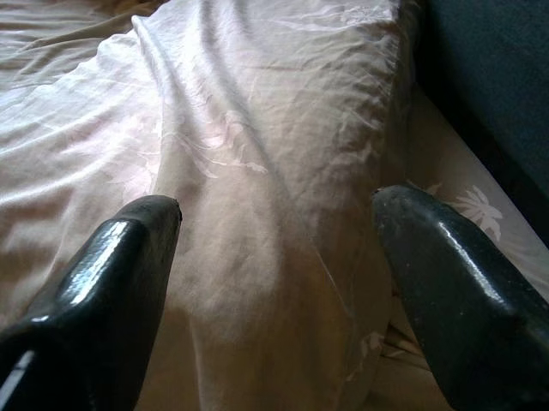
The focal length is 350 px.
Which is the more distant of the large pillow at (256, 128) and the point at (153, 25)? the point at (153, 25)
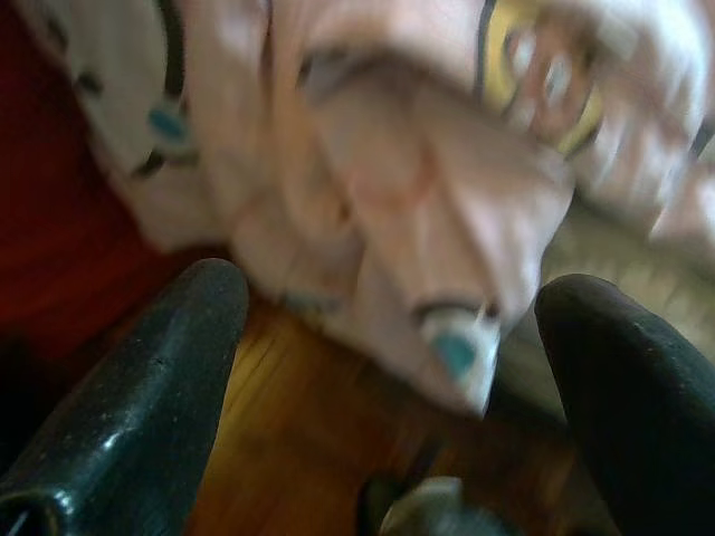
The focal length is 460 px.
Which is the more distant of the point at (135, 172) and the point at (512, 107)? the point at (135, 172)
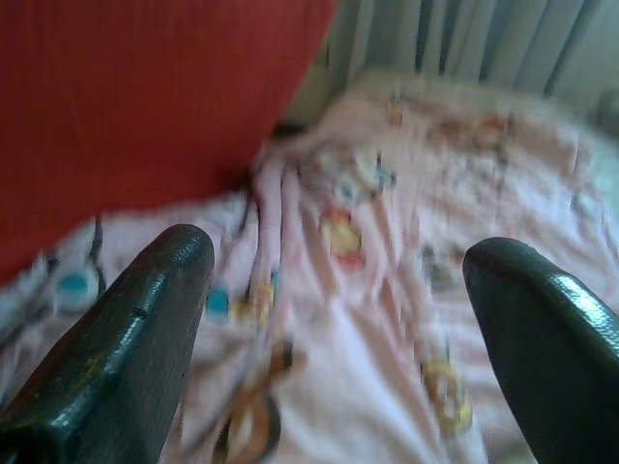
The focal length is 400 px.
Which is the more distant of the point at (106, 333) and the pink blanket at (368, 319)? the pink blanket at (368, 319)
